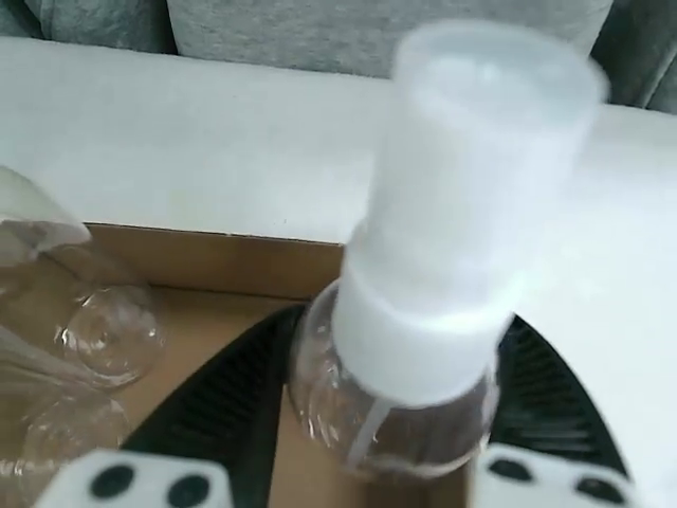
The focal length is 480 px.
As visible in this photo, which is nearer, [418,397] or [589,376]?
[418,397]

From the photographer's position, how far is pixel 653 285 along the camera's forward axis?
0.214 meters

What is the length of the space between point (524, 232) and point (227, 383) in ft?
0.529

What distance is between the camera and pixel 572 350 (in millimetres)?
200

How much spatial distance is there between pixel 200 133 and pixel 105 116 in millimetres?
49

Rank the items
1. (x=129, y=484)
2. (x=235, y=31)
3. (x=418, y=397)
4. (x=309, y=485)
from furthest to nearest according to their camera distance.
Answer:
(x=235, y=31), (x=309, y=485), (x=418, y=397), (x=129, y=484)

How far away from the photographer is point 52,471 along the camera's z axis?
17.1 cm

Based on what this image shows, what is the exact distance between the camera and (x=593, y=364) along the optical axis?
7.78 inches

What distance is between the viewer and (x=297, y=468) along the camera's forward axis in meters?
0.175

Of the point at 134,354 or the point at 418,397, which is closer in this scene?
the point at 418,397

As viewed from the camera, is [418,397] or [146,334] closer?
[418,397]

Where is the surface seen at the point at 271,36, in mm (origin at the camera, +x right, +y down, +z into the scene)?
(-34, -96, 211)

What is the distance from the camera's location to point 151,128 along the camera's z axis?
237mm

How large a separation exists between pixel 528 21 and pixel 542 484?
0.174 m

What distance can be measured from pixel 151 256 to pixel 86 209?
67 millimetres

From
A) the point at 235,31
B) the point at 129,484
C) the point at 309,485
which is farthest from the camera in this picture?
the point at 235,31

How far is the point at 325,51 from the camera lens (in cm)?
21.3

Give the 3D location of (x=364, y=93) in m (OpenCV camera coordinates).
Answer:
(0.008, -0.084, 0.249)

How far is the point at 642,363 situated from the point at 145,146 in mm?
243

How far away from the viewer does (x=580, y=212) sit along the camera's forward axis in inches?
8.95

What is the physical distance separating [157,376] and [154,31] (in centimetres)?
17.5

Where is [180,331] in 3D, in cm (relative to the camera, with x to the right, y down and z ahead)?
(-6.9, 3.1, 19.4)

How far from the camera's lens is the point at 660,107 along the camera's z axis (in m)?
0.231
